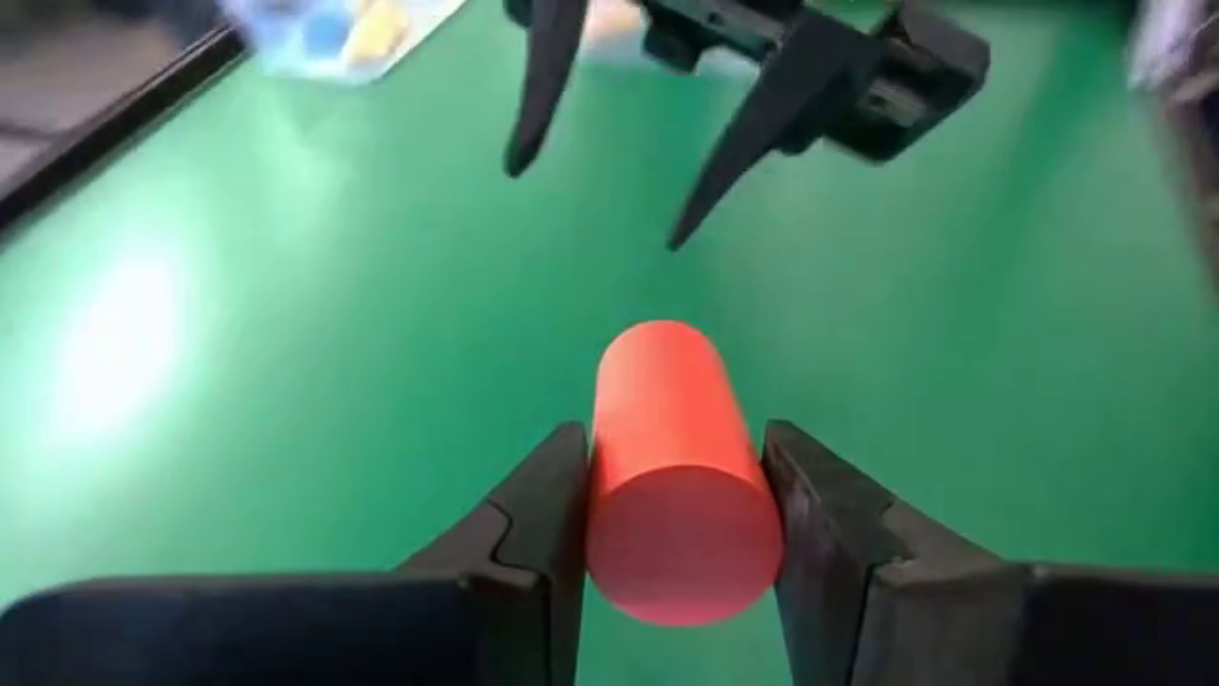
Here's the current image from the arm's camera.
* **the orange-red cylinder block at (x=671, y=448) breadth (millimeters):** 25
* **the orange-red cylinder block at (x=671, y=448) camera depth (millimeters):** 89
